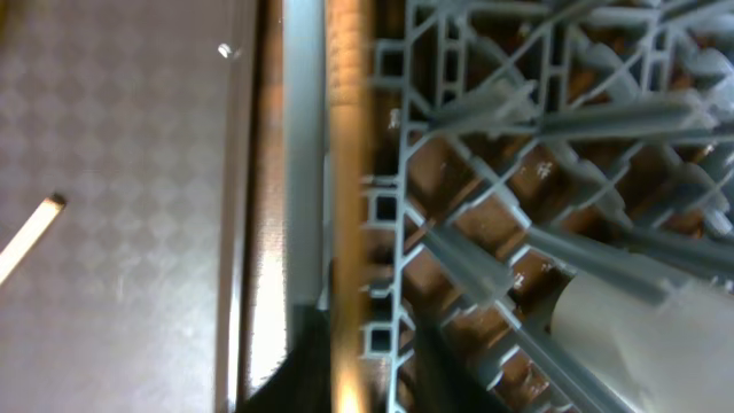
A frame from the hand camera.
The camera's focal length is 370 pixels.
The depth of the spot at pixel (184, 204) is 187mm.
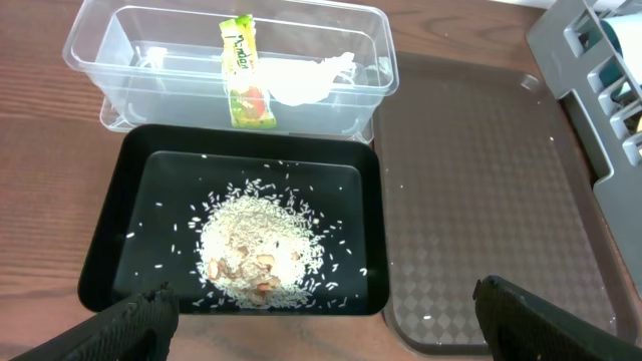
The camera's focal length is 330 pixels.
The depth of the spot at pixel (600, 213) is 434mm.
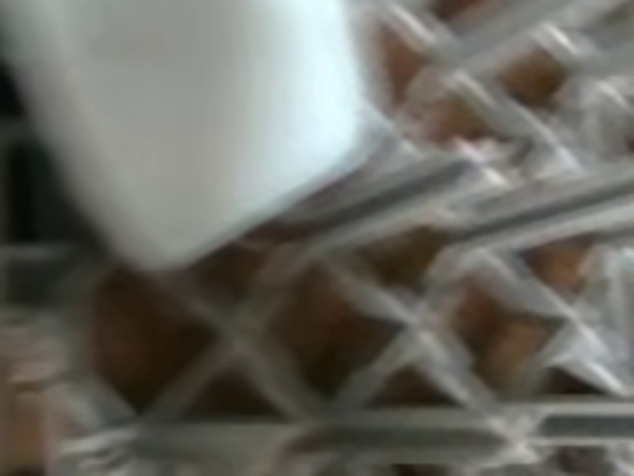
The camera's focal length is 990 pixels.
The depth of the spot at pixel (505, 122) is 310mm.
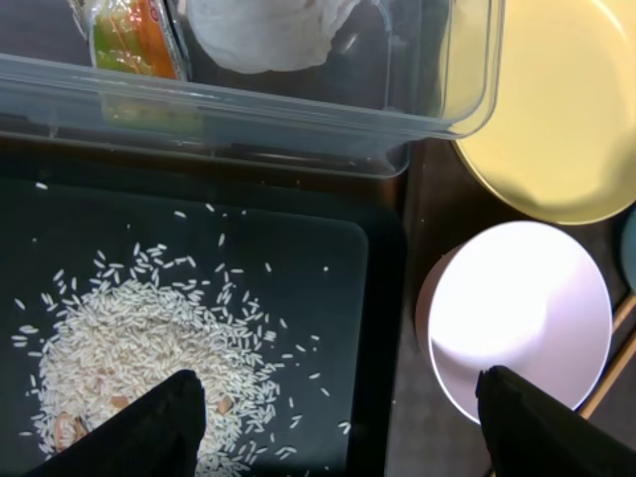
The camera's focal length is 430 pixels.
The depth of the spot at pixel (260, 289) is 256mm.
